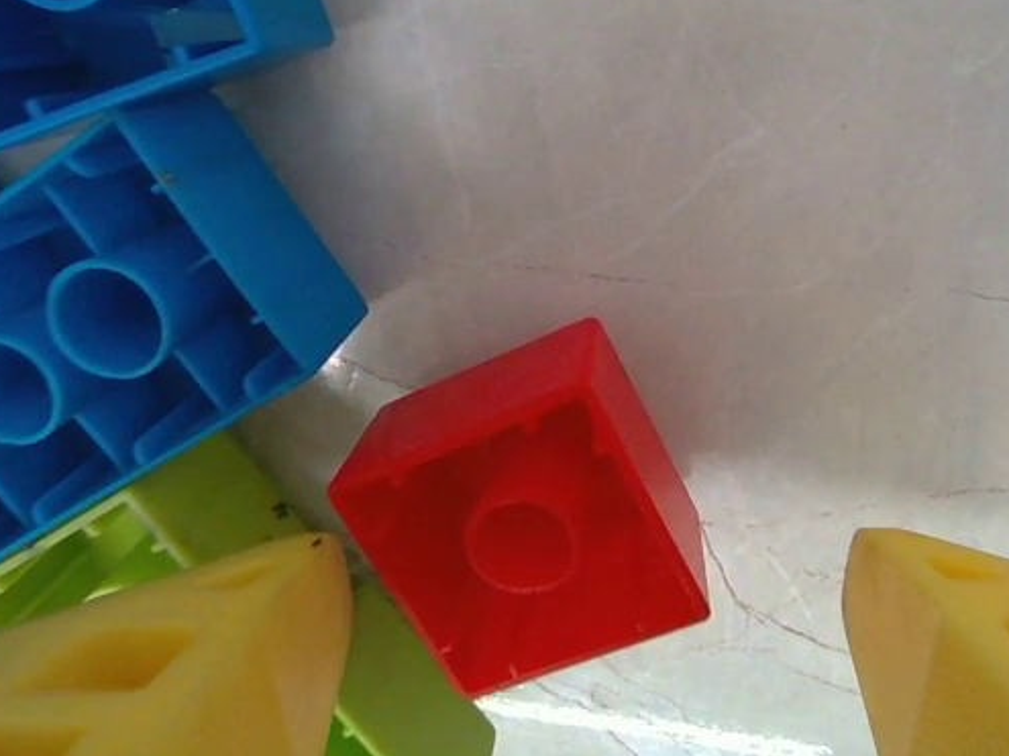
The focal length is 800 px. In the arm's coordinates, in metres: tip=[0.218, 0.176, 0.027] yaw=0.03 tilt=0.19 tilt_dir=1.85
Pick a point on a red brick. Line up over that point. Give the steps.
Red brick: pixel (520, 504)
Where the gripper would land: (594, 573)
Offset right in the image ≈ -0.007 m
Offset up in the image ≈ 0.011 m
Image right, in the arm's axes = (cos(yaw), sin(yaw)) = (cos(0.03), sin(0.03)) = (1.000, 0.030)
Image up, in the arm's axes = (-sin(yaw), cos(yaw)) = (-0.030, 1.000)
Move = offset right * image right + offset up * image up = -0.007 * (1.000, 0.030) + 0.011 * (-0.030, 1.000) = (-0.007, 0.011) m
New position = tip + move = (0.218, 0.176) + (-0.007, 0.011) = (0.211, 0.187) m
Length of the move = sqrt((-0.007)^2 + 0.011^2) = 0.013 m
Lined up already (within 0.02 m)? 0.013 < 0.02, so yes
